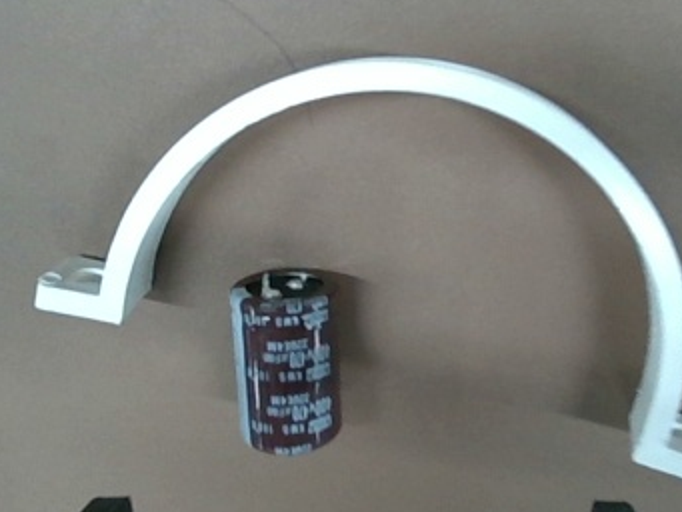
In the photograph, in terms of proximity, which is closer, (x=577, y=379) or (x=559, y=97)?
(x=559, y=97)

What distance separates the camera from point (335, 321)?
21.9cm

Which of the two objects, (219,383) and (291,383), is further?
(219,383)

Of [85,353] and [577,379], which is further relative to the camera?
[85,353]

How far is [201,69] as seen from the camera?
0.717ft

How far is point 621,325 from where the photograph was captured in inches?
8.75

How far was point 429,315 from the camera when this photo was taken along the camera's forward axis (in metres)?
0.231

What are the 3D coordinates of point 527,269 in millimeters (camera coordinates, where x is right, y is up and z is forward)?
(54, -4, 222)

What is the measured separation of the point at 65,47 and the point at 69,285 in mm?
66

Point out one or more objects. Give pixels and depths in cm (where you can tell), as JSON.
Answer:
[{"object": "white half-ring clamp", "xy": [405, 77]}, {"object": "dark brown electrolytic capacitor", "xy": [289, 365], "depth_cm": 21.3}]

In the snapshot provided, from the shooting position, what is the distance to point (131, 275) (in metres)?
0.217

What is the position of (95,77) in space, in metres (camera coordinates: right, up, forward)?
(-0.069, 0.050, 0.224)

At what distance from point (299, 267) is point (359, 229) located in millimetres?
22

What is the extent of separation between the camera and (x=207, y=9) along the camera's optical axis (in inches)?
8.39

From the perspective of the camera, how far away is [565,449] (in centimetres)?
23.8

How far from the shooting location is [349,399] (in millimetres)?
245

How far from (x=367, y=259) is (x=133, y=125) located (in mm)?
77

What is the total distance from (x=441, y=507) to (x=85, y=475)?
0.394ft
